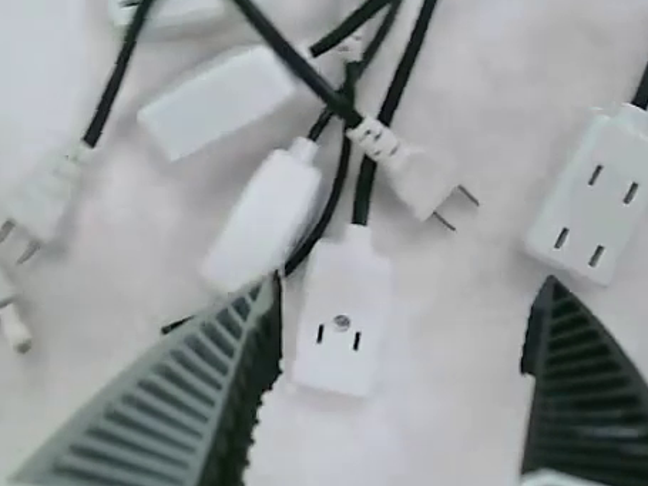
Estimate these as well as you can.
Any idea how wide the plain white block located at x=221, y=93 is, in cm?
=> Roughly 2.1 centimetres.
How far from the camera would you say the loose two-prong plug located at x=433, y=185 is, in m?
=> About 0.195 metres.
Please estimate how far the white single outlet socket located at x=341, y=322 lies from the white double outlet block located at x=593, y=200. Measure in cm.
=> 8.5 centimetres or so.
